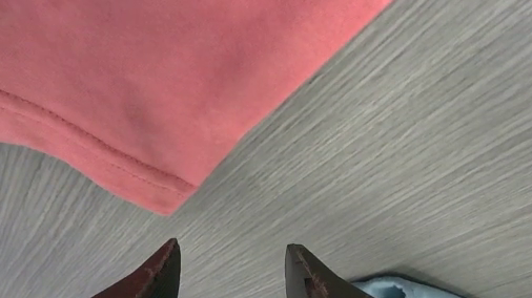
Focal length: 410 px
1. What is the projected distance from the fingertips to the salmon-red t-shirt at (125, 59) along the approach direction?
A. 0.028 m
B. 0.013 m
A.
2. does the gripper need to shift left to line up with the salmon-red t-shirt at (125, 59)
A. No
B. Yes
B.
